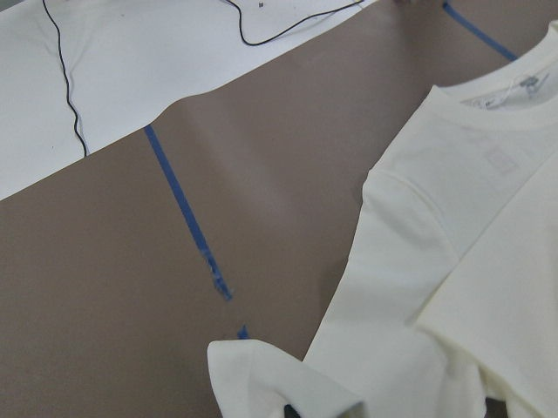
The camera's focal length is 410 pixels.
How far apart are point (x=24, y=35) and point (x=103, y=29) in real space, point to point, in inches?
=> 7.2
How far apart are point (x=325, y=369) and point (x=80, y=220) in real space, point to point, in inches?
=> 12.1
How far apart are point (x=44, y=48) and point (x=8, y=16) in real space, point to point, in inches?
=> 7.4
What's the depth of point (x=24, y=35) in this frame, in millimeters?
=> 847
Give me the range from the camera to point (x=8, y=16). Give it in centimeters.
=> 89.4
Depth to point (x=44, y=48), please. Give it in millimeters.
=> 812
